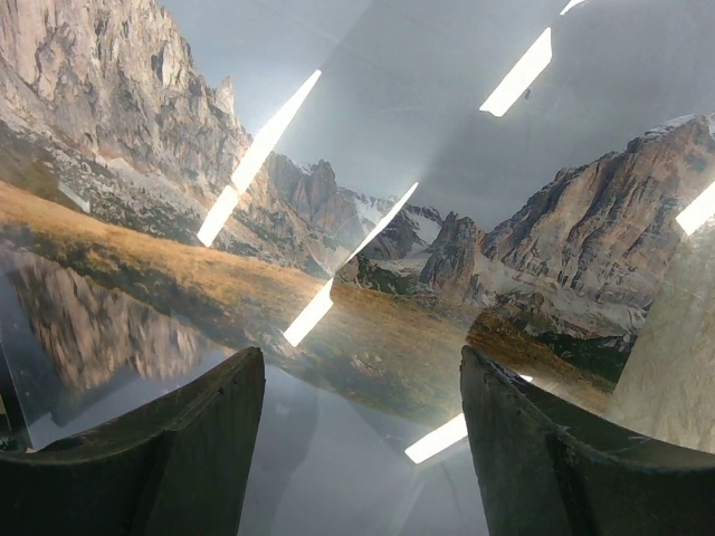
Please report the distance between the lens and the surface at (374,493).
about 19.1cm
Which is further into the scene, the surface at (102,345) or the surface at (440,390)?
the surface at (102,345)
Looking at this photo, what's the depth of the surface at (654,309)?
about 12.7cm
